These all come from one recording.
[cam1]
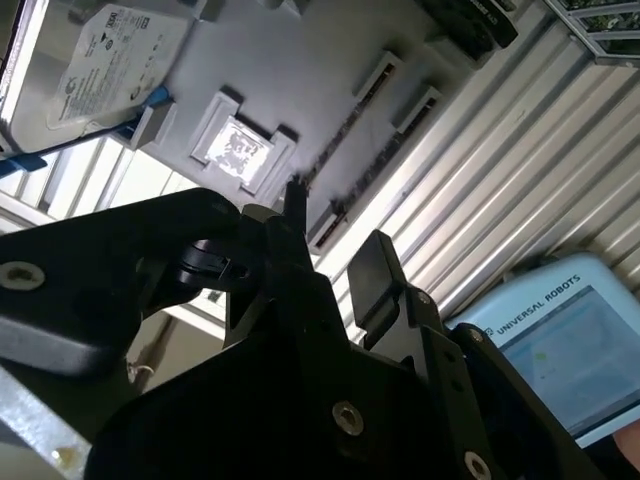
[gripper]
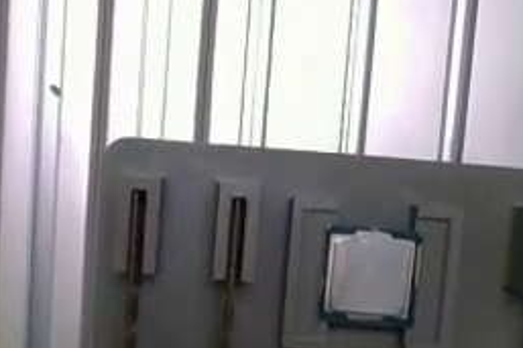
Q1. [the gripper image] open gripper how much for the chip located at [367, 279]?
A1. Around 3.2 centimeters across.

